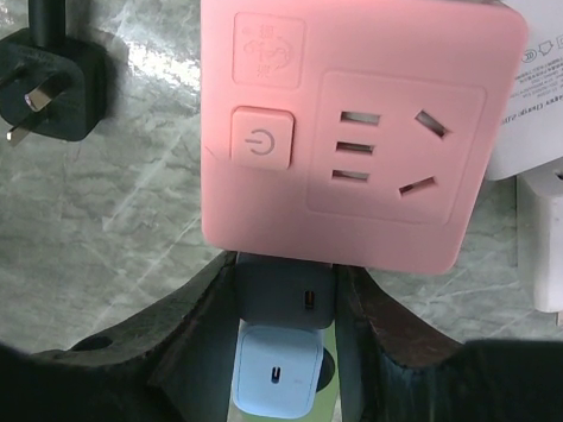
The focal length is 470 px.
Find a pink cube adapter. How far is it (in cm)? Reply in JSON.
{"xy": [356, 84], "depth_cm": 8.7}
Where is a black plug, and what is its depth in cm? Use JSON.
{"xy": [50, 83], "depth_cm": 15.9}
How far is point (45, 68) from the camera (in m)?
0.162
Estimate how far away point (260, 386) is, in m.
0.153
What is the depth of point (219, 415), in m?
0.103
